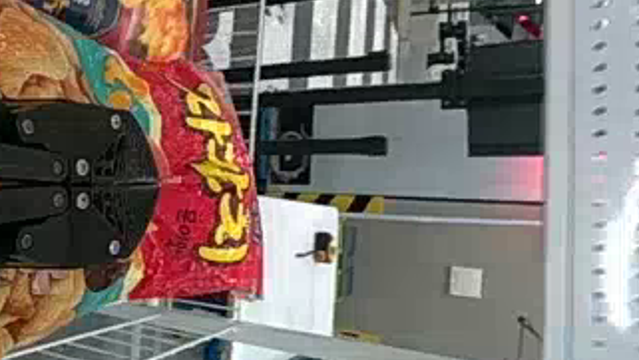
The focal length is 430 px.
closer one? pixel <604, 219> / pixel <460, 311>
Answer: pixel <604, 219>
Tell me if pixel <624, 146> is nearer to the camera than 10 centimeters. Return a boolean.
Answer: false
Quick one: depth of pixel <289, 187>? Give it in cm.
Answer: 221
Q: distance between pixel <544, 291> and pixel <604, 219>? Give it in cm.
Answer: 6
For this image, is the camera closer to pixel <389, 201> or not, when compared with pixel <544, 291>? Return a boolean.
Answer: false
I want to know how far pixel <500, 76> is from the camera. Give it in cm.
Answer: 121
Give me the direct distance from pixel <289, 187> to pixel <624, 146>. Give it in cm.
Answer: 194
